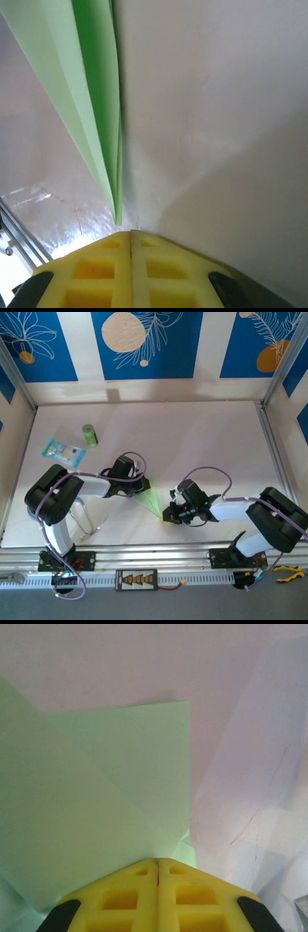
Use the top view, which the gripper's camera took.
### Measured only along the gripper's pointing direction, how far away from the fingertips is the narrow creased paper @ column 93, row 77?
approximately 0.014 metres

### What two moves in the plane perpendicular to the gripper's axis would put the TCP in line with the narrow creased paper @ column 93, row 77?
0.012 metres left, 0.058 metres up

